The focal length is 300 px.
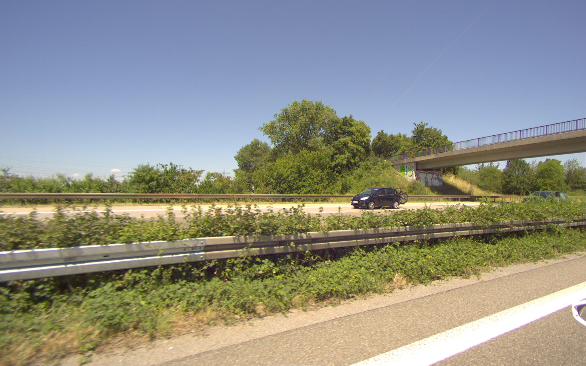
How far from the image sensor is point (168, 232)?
392 cm

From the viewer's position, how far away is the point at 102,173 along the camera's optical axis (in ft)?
72.7

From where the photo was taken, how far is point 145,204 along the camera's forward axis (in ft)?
60.4

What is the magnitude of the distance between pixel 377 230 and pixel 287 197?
23.8m

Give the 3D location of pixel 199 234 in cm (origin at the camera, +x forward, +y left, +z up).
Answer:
(435, 139, -69)

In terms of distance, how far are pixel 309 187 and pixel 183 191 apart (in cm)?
1322

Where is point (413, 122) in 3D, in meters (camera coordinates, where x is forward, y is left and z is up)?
(54.89, -21.54, 11.05)

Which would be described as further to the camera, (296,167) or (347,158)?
(347,158)

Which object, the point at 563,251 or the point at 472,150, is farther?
the point at 472,150

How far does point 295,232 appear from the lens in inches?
186

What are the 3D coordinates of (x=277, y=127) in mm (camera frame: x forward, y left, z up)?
(53681, 3119, 10014)

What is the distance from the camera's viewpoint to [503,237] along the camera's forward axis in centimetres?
792

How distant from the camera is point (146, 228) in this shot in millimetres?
4011

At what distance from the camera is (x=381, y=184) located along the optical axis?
42.7 meters

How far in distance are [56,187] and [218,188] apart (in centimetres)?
1089

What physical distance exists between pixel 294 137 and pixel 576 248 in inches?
1807

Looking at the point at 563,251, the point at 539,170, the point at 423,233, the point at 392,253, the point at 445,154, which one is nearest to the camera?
the point at 392,253

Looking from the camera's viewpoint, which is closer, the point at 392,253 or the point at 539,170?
the point at 392,253

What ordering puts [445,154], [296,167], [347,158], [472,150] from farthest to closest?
1. [347,158]
2. [445,154]
3. [472,150]
4. [296,167]

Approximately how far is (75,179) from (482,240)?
24.1 m

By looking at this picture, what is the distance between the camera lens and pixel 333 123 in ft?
184

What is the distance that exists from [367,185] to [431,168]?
37.5ft

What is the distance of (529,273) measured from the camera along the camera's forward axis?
519 centimetres
